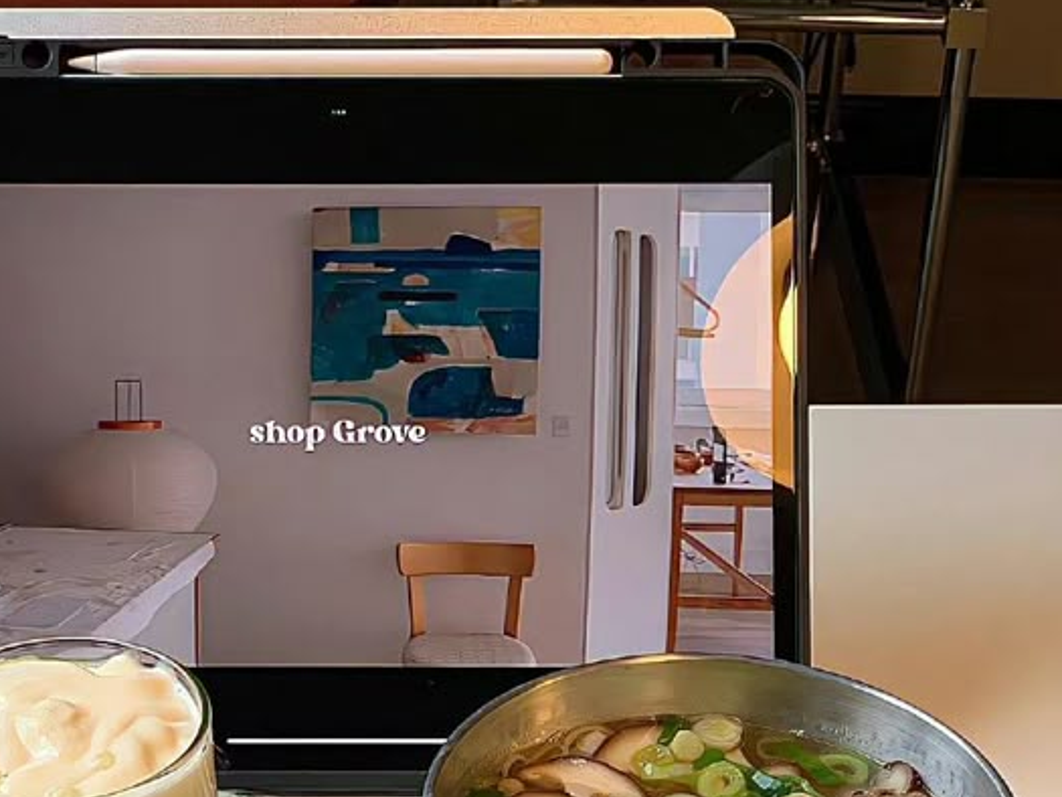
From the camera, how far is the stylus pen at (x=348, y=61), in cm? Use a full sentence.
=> The estimated depth of the stylus pen at (x=348, y=61) from the camera is 95.6 centimetres.
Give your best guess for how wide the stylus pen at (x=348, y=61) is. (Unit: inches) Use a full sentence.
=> For the stylus pen at (x=348, y=61), the width is 0.3 inches.
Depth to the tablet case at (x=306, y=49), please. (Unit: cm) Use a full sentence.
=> Looking through the camera, the tablet case at (x=306, y=49) is about 96.0 centimetres away.
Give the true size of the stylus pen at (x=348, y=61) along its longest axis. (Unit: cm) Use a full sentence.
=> The object referred to as the stylus pen at (x=348, y=61) is roughly 16.7 centimetres long.
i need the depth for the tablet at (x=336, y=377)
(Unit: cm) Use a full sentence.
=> The tablet at (x=336, y=377) appears at a camera distance of 96.4 centimetres.
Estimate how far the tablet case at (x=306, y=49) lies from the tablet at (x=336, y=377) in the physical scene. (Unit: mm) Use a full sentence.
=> The 3D distance between the tablet at (x=336, y=377) and the tablet case at (x=306, y=49) comes to 101 millimetres.
